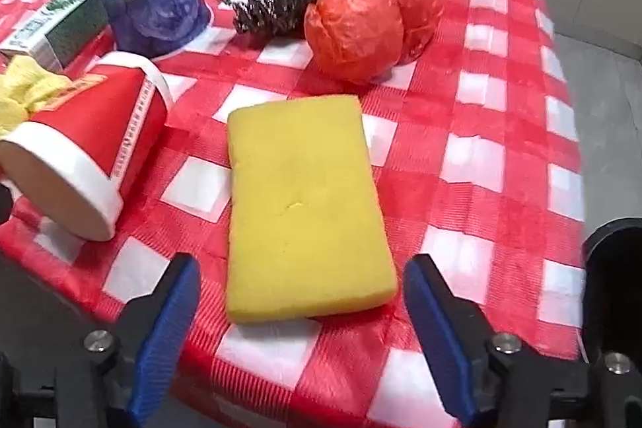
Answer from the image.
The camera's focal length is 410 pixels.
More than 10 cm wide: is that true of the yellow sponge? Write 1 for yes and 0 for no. 0
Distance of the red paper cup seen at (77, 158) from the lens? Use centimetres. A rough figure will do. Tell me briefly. 15 cm from the camera.
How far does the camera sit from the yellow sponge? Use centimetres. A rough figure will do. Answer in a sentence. Its depth is about 15 cm.
